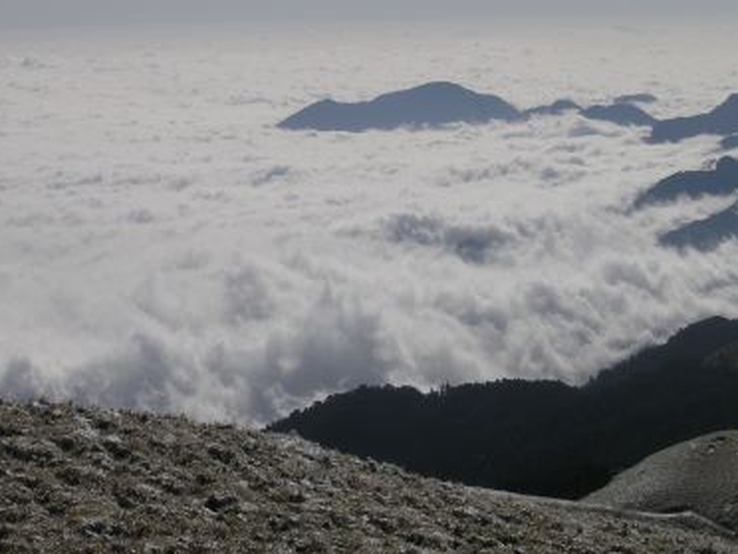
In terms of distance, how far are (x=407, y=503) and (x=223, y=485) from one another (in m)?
5.77

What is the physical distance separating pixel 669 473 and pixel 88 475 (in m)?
58.1

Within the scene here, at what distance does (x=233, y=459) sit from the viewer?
30.8 m

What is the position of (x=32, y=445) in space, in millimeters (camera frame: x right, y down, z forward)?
(-8975, 4510, 27960)

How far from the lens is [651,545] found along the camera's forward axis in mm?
30826

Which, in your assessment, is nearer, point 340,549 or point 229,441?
point 340,549

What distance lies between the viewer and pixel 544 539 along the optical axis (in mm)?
29041

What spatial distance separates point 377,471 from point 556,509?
1008 centimetres

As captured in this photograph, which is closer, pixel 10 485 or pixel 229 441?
pixel 10 485

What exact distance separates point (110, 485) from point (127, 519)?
2.70 m

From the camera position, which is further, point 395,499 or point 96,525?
point 395,499

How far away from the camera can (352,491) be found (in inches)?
1217

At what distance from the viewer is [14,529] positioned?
70.3 ft

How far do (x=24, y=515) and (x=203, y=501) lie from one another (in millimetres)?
4869

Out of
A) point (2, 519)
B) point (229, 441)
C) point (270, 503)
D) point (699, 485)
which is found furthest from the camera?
point (699, 485)

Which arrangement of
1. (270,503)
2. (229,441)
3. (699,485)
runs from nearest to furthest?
1. (270,503)
2. (229,441)
3. (699,485)

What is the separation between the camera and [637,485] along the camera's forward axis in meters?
76.6

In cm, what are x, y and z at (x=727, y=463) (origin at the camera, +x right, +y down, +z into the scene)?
(2381, 1242, 7326)

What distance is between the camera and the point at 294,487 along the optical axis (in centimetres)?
2932

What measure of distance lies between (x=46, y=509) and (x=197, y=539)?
351 cm

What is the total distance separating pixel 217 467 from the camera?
29638 millimetres

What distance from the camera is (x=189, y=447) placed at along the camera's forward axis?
102 ft

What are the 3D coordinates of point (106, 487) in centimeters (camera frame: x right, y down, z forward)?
(-646, 517, 2589)
